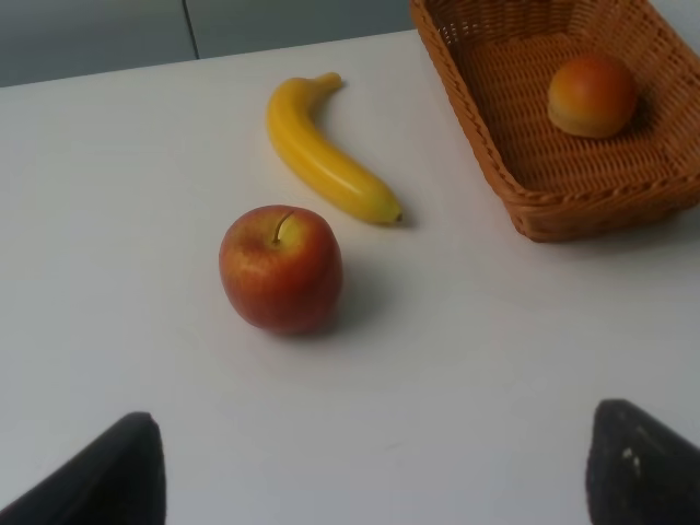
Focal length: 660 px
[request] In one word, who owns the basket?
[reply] Unknown
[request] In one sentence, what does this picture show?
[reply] A white table holds a red apple, a yellow banana and a brown wicker basket with a round bun-like item inside, with dark gripper fingers at the bottom corners.
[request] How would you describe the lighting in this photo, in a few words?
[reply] Dim and soft, with faint shadows.
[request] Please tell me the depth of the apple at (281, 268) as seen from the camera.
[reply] 16.0 inches
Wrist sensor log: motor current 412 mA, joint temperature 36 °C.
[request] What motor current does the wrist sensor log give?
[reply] The motor current is 412 mA.
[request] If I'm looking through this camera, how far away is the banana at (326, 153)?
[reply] 20.7 inches
